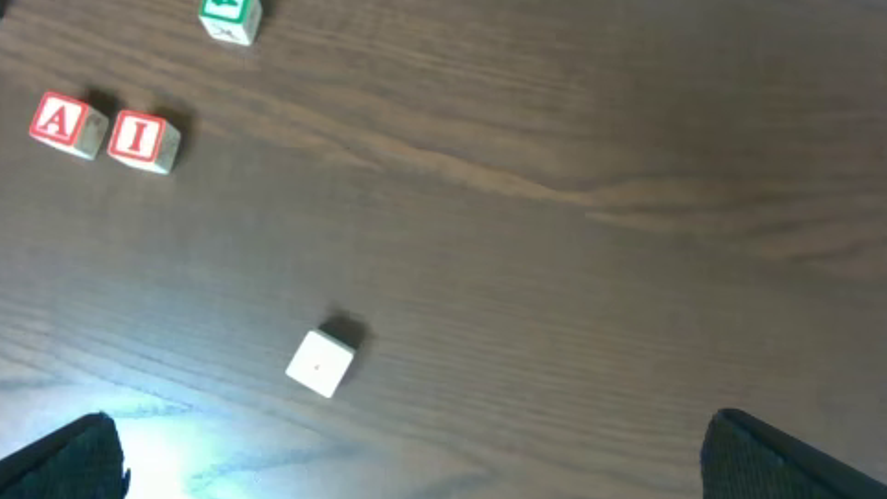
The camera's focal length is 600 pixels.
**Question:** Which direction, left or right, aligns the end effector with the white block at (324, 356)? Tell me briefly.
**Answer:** In this image, the white block at (324, 356) sits on the gripper's left.

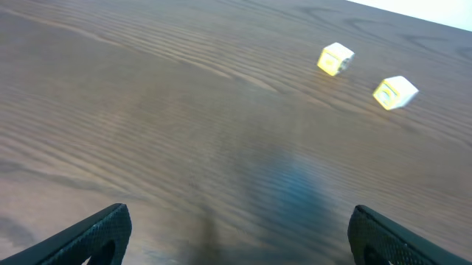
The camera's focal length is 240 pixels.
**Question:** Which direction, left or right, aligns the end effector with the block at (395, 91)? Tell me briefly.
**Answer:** In this image, the block at (395, 91) sits on the gripper's right.

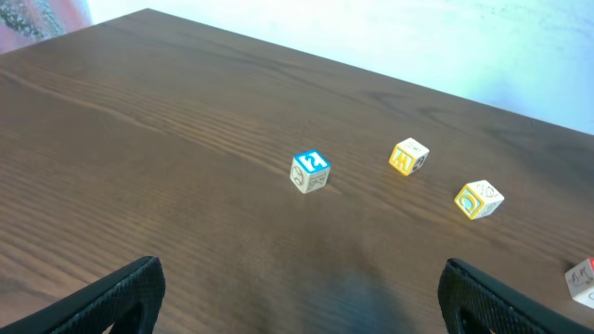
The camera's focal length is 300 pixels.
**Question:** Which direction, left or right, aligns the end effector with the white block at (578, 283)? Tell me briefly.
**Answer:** In this image, the white block at (578, 283) sits on the gripper's right.

